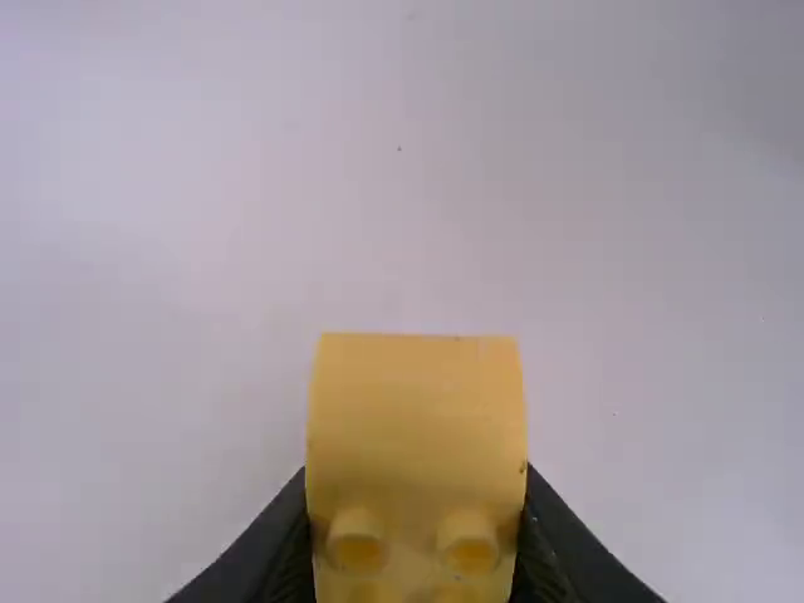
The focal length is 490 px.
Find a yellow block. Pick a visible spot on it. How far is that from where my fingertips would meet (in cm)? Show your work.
Where the fingertips would meet: pixel (415, 484), depth ≈ 9.5 cm
Yellow block: pixel (417, 439), depth ≈ 6.7 cm
Forward = object depth - fingertip depth = 6.7 - 9.5 = -2.8 cm
Right of the fingertips ≈ 0.0 cm
Down from the fingertips ≈ -1.6 cm
Total distance = √(forward² + right² + down²) = √((-2.8)² + 0.0² + (-1.6)²) = 3.2 cm
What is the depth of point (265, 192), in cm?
22.3
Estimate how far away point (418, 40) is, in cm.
24.6
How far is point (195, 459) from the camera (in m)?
0.198
